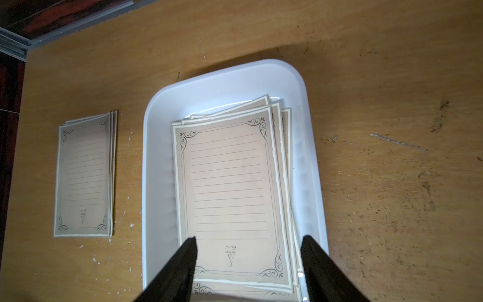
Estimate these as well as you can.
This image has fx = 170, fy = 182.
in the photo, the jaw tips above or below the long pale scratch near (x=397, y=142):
below
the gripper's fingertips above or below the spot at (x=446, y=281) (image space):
above
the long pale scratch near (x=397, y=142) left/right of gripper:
right
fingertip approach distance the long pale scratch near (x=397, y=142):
146 mm
